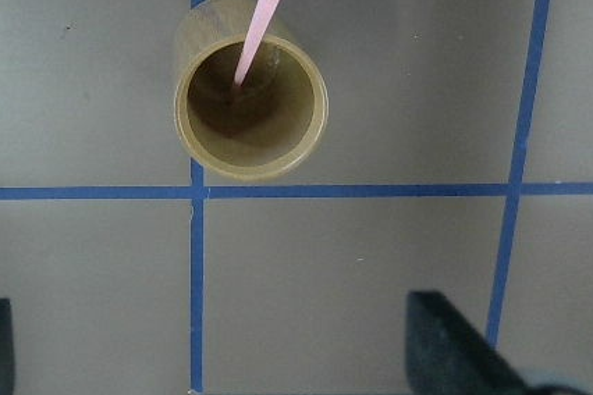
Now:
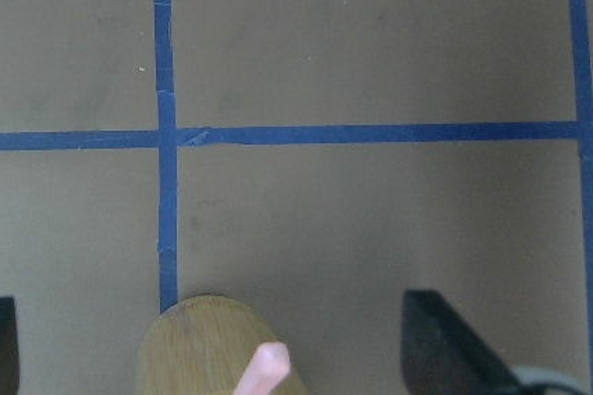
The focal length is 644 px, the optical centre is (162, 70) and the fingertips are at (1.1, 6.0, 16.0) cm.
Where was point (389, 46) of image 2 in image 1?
out of view
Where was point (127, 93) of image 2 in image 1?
out of view
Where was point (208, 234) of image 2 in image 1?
out of view
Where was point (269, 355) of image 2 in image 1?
out of view
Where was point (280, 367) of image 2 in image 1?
out of view
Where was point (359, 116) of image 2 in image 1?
out of view
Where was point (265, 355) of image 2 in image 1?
out of view
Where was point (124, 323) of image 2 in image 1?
[162, 16]
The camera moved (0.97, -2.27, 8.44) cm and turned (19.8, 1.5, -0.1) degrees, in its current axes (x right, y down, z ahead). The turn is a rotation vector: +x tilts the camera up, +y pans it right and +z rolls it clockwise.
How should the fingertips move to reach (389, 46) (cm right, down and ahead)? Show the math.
Same point in image 1: out of view, so can't triangulate
Depth ≈ 36.9 cm
Right of the camera = (x − centre x) × depth ÷ focal length = (389 − 162) × 36.9 ÷ 644 = 13.0 cm
Down from the camera = (y − centre y) × depth ÷ focal length = (46 − 70) × 36.9 ÷ 644 = -1.4 cm
From the fingertips = (right, down, depth) − fingertips = (13.0, -1.4, 36.9) − (1.1, 6.0, 16.0) = (11.9, -7.4, 20.9) cm
Between the fingers? no
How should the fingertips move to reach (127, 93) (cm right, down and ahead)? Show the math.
Same point in image 1: out of view, so can't triangulate
Depth ≈ 36.7 cm
Right of the camera = (x − centre x) × depth ÷ focal length = (127 − 162) × 36.7 ÷ 644 = -2.0 cm
Down from the camera = (y − centre y) × depth ÷ focal length = (93 − 70) × 36.7 ÷ 644 = 1.3 cm
From the fingertips = (right, down, depth) − fingertips = (-2.0, 1.3, 36.7) − (1.1, 6.0, 16.0) = (-3.1, -4.7, 20.7) cm
Between the fingers? no
